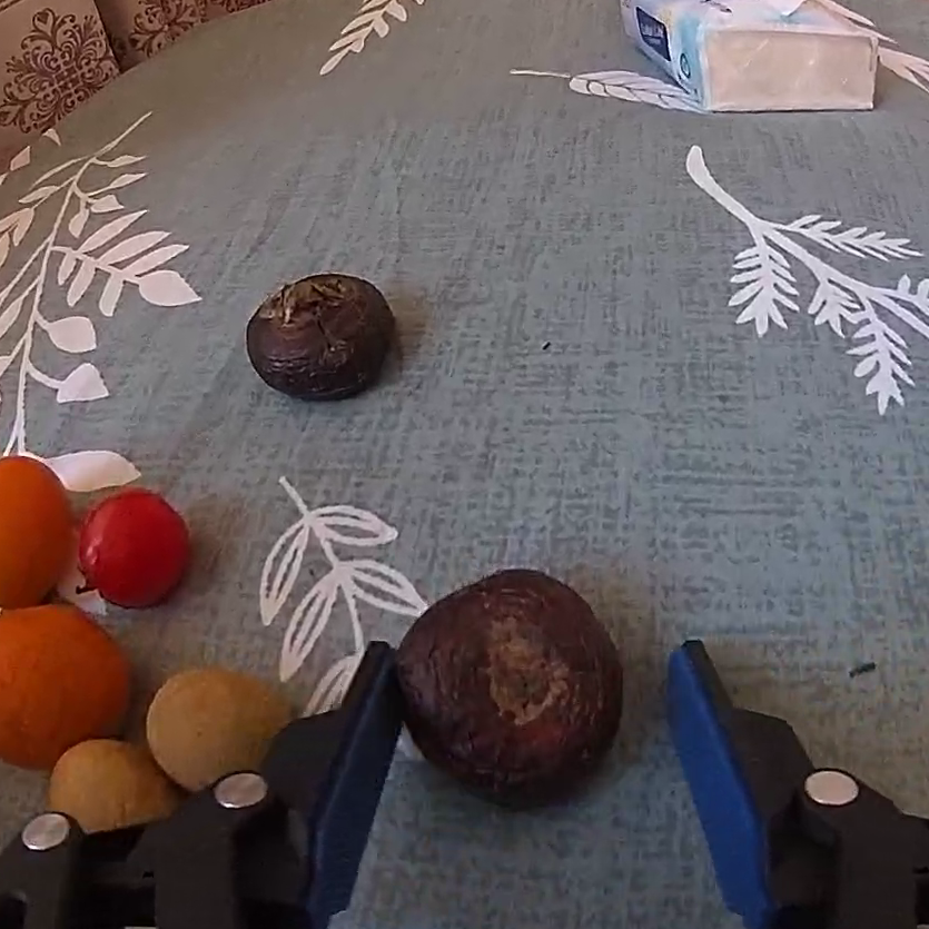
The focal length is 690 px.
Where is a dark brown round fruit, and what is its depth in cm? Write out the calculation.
Pixel: (510, 689)
Opposite edges: (465, 587), (561, 796)
Span in pixels = √((561 - 465)² + (796 - 587)²) = 230 px
Real span ≈ 3.9 cm
Depth = focal length · real span / span in pixels = 690 · 3.9 / 230 = 11.7 cm
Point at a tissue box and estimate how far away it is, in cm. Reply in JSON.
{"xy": [744, 38], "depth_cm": 23.3}
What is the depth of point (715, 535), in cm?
14.2
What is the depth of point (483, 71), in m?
0.310
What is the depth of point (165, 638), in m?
0.140
